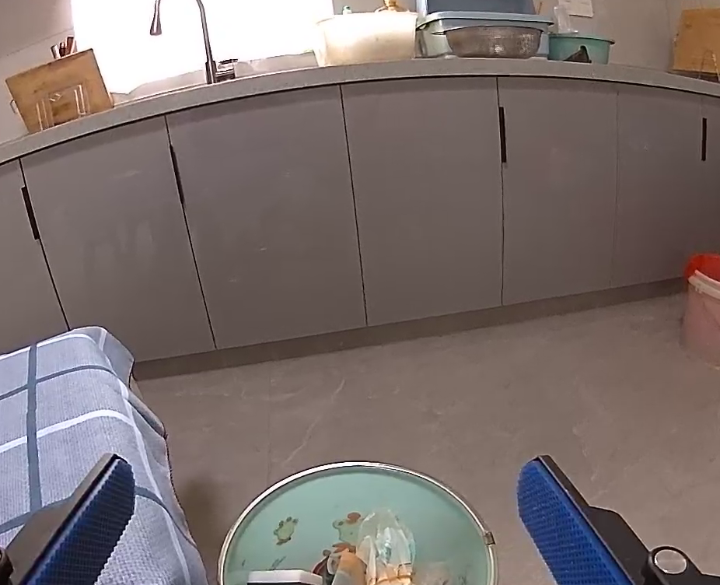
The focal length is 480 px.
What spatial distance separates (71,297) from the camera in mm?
1158

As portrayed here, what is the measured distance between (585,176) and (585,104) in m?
0.211

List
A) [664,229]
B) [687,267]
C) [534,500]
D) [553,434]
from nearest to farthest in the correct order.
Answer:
[534,500] < [553,434] < [687,267] < [664,229]

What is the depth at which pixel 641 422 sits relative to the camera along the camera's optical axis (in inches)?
37.88

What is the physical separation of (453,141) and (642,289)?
86.6 centimetres

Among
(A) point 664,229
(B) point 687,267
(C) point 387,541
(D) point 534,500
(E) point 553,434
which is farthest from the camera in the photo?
(A) point 664,229

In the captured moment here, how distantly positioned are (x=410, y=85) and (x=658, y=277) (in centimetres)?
106.6

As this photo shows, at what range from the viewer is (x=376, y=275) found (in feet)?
4.205

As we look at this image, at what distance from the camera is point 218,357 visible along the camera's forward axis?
4.315ft

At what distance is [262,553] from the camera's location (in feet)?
1.280

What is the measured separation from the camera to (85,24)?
4.375ft

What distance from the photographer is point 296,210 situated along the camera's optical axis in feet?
3.868

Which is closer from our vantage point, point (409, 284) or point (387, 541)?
point (387, 541)

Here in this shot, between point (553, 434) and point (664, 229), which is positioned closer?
point (553, 434)

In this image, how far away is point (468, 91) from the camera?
1.122 meters

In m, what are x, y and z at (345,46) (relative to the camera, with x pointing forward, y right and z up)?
(1.067, -0.026, 0.602)

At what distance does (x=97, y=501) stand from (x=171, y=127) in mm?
1131

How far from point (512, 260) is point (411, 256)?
0.987 ft

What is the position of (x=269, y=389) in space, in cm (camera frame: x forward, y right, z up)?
(124.3, -23.9, -25.6)

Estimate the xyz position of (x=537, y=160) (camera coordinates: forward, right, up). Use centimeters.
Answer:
(122.0, 48.7, 36.3)

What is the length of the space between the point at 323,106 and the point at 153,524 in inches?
40.05

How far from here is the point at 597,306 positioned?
1.471 metres

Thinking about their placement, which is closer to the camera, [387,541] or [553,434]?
[387,541]
